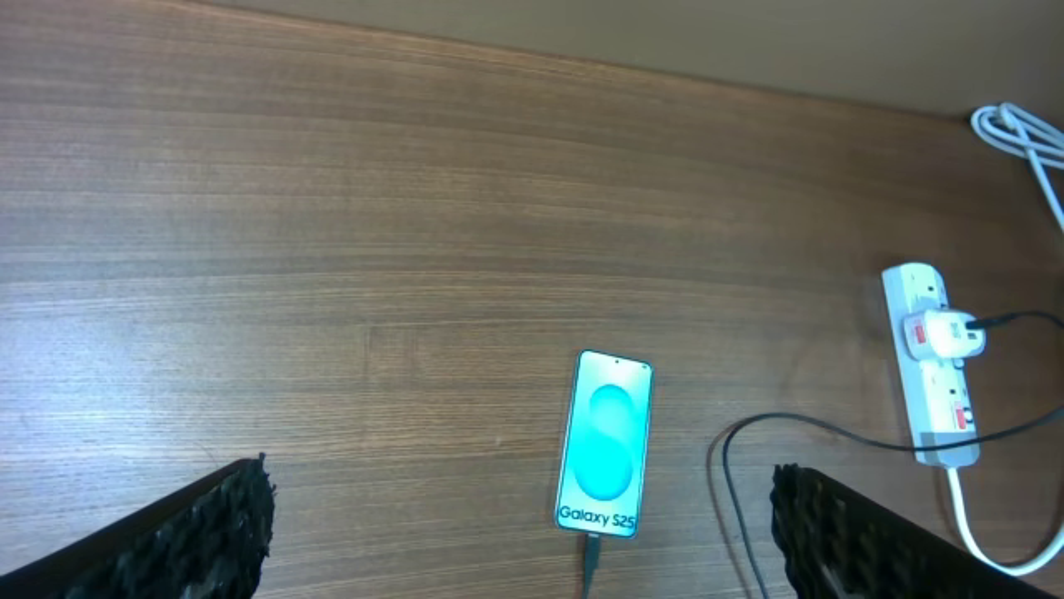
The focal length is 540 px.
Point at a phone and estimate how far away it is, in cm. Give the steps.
Pixel: (607, 433)
Edges: (594, 531), (616, 356)
Size in the image = √((616 - 594)² + (531 - 356)²) = 176 px
Physical size ≈ 14.3 cm
Depth = focal length · physical size / size in the image = 540 · 14.3 / 176 = 43.9 cm
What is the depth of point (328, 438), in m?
0.403
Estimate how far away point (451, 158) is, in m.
0.489
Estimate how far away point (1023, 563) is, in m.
0.533
